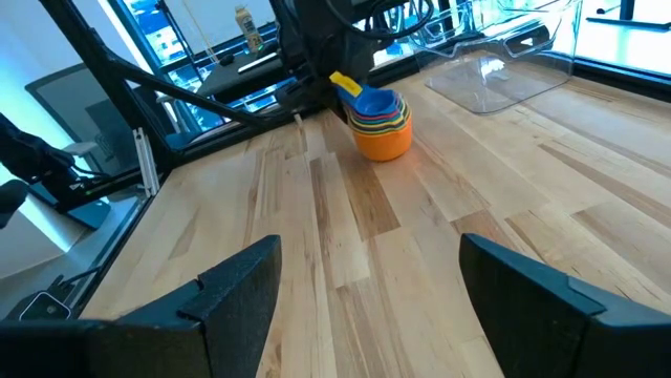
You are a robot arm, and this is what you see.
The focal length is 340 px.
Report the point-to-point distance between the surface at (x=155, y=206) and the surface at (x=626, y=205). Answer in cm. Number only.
67.0
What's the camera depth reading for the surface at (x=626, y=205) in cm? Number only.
27.9
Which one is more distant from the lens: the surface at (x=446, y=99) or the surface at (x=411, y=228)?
surface at (x=446, y=99)
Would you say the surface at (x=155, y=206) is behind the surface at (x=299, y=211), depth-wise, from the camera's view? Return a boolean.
True
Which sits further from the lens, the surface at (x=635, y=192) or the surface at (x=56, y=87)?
surface at (x=56, y=87)
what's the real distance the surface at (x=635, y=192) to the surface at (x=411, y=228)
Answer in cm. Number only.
19.3
